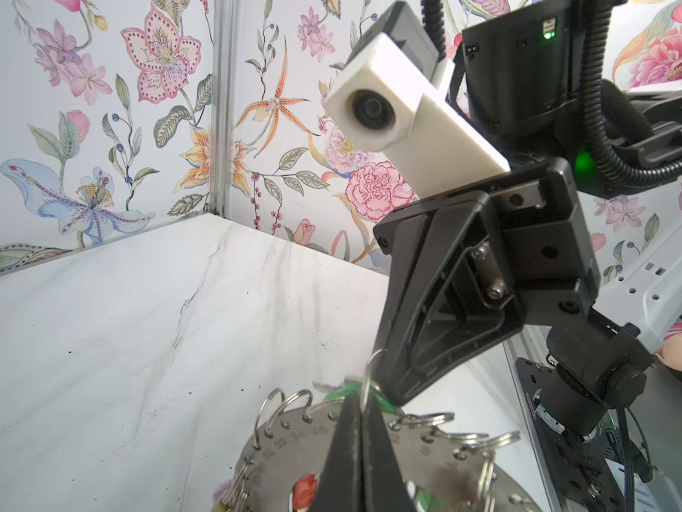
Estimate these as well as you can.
Of the spot at x=359, y=101 and the spot at x=360, y=182, the shallower in depth is the spot at x=359, y=101.
Between the spot at x=222, y=174 and the spot at x=377, y=428, the more distant from the lens is the spot at x=222, y=174.
The Euclidean distance from the spot at x=222, y=174 to the spot at x=400, y=41 measures seventy-five centimetres.
For the spot at x=400, y=41 versus the spot at x=137, y=372, closer to the camera is the spot at x=400, y=41.
